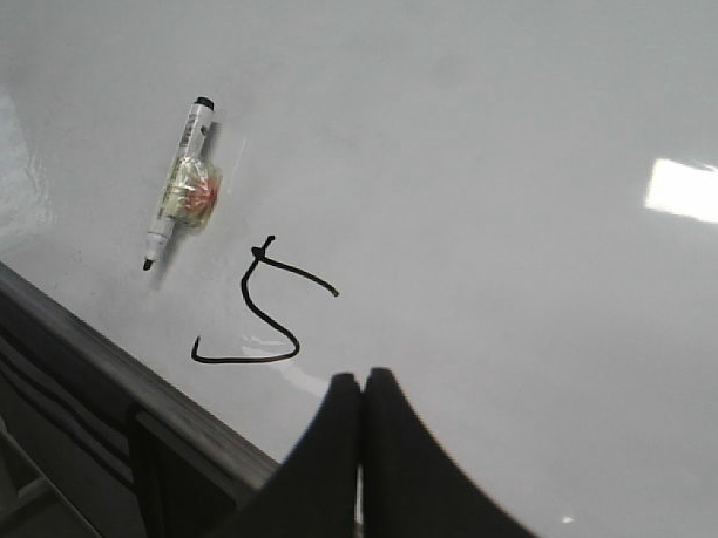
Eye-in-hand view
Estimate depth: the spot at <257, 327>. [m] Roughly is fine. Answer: 0.36 meters.
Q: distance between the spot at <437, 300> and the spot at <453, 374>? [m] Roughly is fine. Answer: 0.04 meters.
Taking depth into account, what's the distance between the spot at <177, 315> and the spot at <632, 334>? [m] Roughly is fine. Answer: 0.28 meters.
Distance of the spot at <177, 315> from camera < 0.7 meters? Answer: Yes.
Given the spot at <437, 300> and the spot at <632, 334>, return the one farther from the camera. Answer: The spot at <437, 300>.
